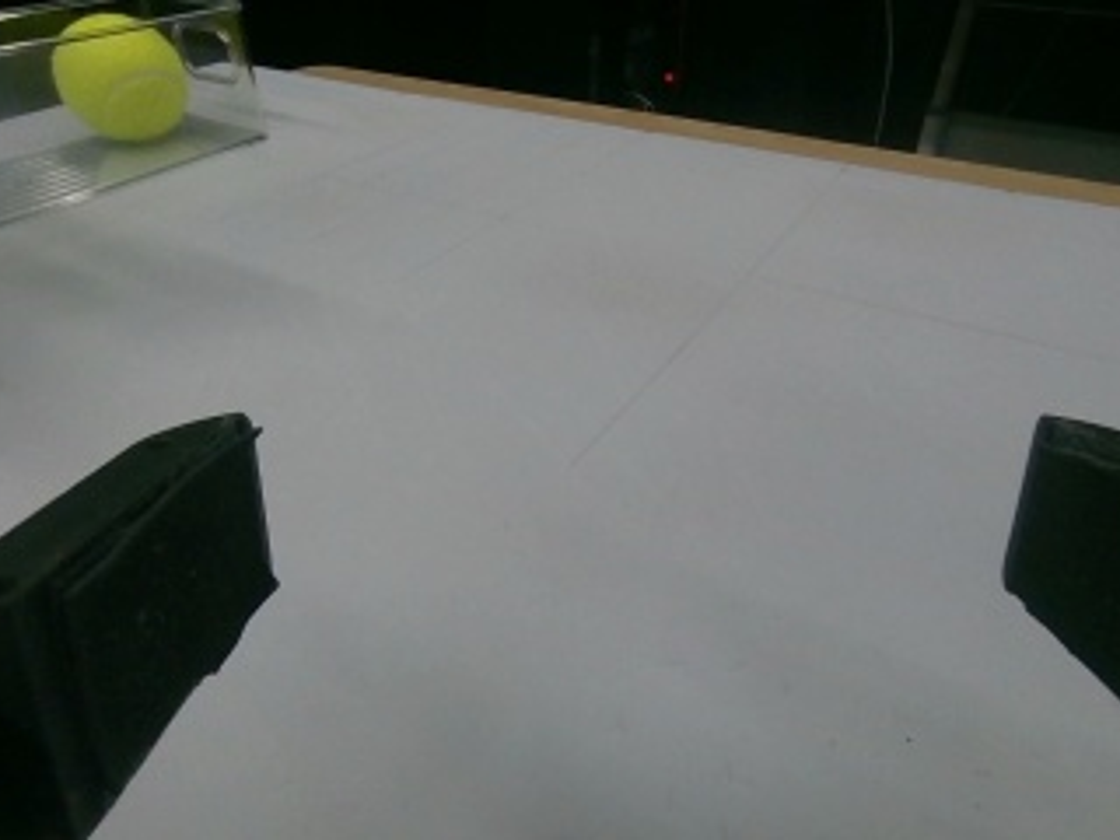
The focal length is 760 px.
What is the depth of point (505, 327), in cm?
27.5
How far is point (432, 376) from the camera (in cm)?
25.1
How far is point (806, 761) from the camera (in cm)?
14.4
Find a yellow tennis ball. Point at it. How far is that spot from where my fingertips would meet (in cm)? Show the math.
Where the fingertips would meet: pixel (632, 464), depth ≈ 11.2 cm
Yellow tennis ball: pixel (117, 71), depth ≈ 37.1 cm
Forward = object depth - fingertip depth = 37.1 - 11.2 = 25.9 cm
Right of the fingertips ≈ -23.3 cm
Down from the fingertips ≈ -17.8 cm
Total distance = √(forward² + right² + down²) = √(25.9² + (-23.3)² + (-17.8)²) = 39.1 cm
